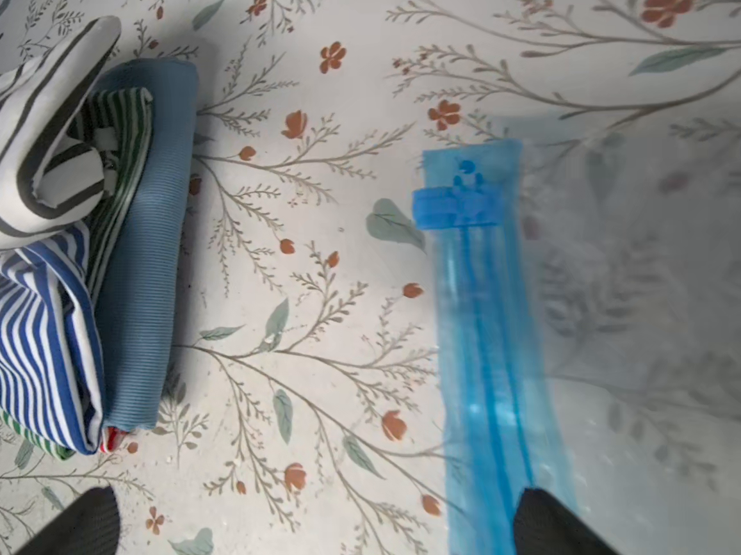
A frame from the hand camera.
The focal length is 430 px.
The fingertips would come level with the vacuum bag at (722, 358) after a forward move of 0.057 m.
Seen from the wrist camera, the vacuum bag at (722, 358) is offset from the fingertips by 0.136 m to the right.
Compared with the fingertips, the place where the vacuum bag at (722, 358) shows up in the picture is higher.
